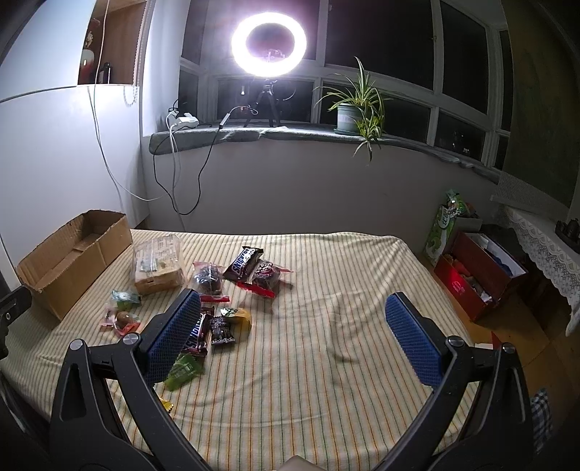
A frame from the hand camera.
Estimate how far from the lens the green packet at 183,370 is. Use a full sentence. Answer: The green packet at 183,370 is at a depth of 18.1 cm.
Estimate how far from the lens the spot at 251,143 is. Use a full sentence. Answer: The spot at 251,143 is at a depth of 67.3 cm.
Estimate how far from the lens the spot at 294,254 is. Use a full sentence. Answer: The spot at 294,254 is at a depth of 40.1 cm.
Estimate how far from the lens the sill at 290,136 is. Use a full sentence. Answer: The sill at 290,136 is at a depth of 66.7 cm.
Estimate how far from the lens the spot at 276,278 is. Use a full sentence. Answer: The spot at 276,278 is at a depth of 31.7 cm.
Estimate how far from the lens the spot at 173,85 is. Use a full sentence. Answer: The spot at 173,85 is at a depth of 76.6 cm.
